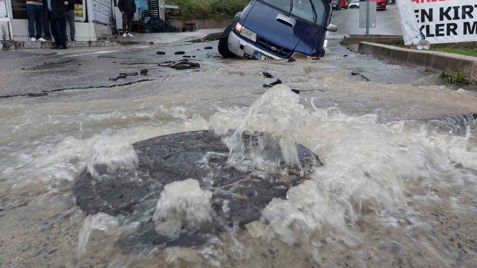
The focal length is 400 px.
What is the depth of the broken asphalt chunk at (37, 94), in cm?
397.7
